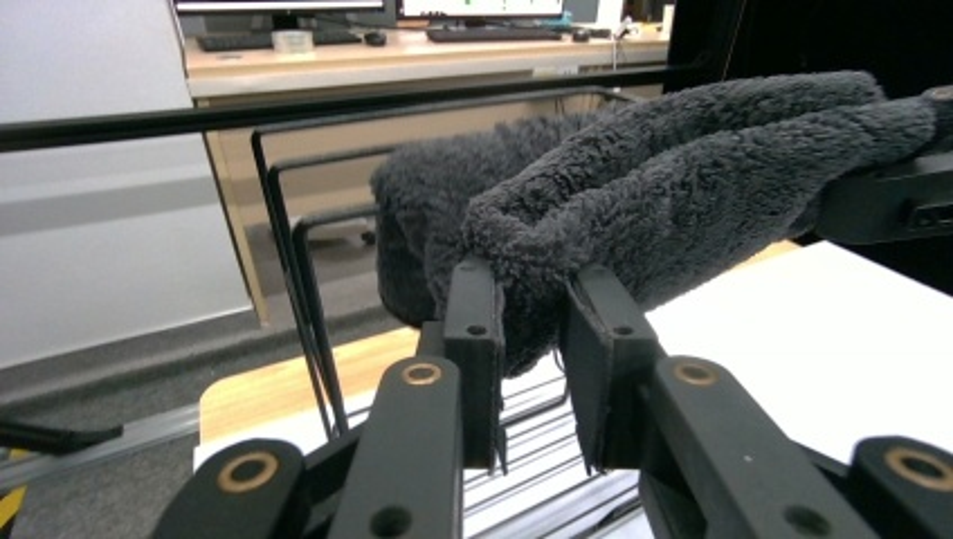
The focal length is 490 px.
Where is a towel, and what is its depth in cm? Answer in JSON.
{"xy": [688, 176], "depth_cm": 11.5}
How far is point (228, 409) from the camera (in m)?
0.439
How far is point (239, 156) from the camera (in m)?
1.252
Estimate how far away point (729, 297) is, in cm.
57.0
